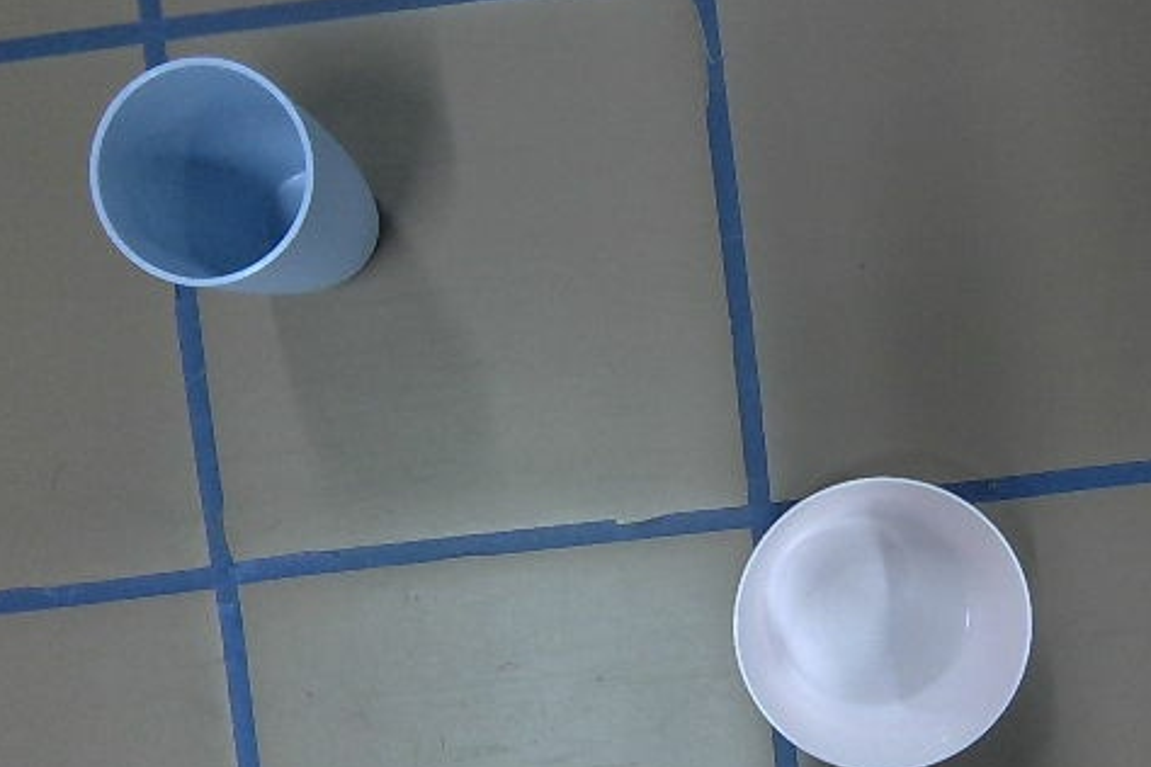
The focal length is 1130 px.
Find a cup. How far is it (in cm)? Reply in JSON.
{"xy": [224, 188], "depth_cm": 46.1}
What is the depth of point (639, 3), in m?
0.482
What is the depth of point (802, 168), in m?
0.485
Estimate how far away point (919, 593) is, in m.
0.492
